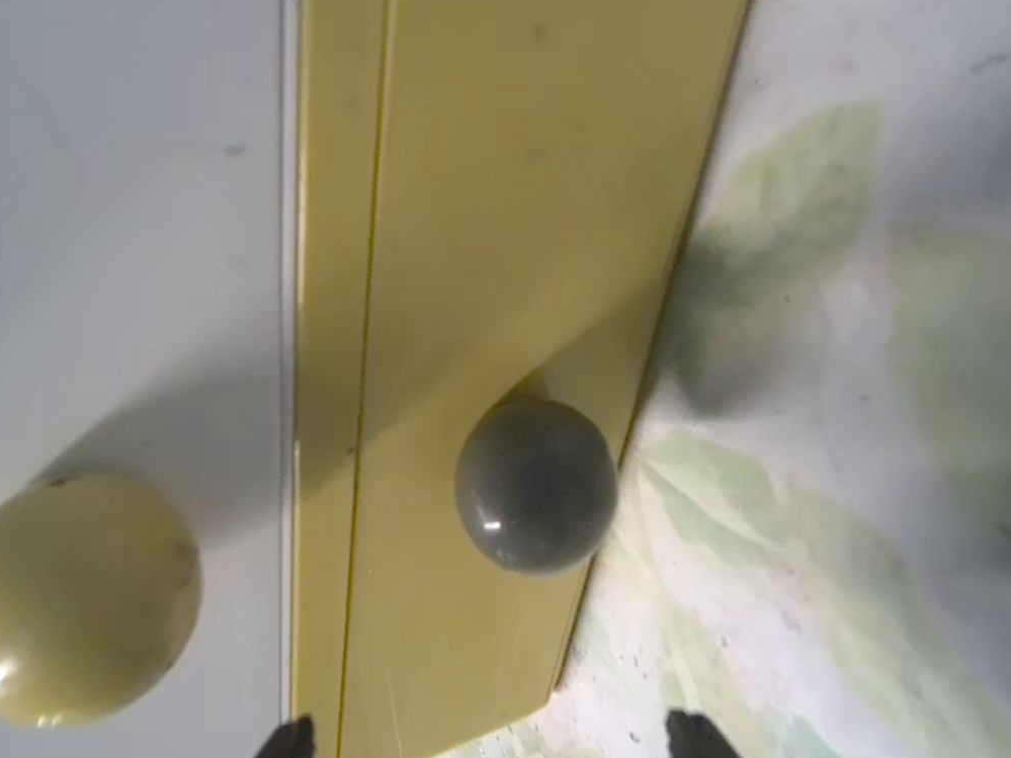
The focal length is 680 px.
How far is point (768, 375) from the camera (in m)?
0.12
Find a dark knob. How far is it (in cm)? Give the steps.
Position in the image: (535, 502)
Edges: (500, 566), (571, 407)
Size in pixels = √((571 - 500)² + (566 - 407)²) = 174 px
Physical size ≈ 2.8 cm
Distance from the camera = focal length × physical size / size in pixels = 680 × 2.8 / 174 = 10.9 cm
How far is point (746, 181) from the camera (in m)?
0.12
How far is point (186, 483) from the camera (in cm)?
10.2
